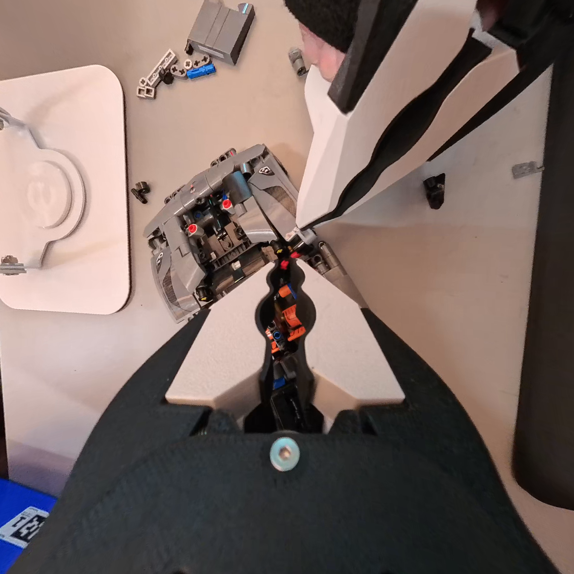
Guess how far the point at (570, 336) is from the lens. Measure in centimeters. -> 15.0 cm.
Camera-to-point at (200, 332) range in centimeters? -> 8.4 cm.
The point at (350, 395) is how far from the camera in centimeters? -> 6.4 cm.
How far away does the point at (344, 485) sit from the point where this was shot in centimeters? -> 4.5 cm.
